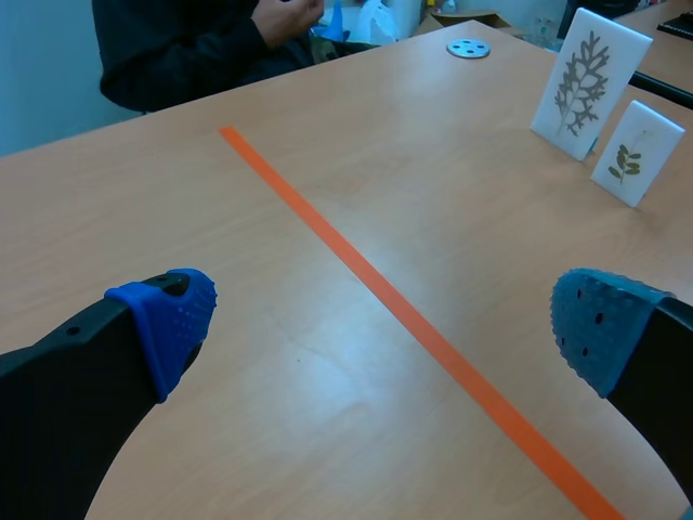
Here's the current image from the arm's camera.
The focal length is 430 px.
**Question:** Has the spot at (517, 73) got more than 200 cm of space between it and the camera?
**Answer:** No

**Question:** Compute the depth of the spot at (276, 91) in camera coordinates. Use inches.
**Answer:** 23.3 in

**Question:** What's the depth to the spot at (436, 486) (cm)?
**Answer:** 27.8 cm

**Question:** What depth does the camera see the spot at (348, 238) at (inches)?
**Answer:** 16.4 in

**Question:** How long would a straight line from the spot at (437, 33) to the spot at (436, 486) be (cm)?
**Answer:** 70.7 cm

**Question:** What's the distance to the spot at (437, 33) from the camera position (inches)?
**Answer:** 28.3 in

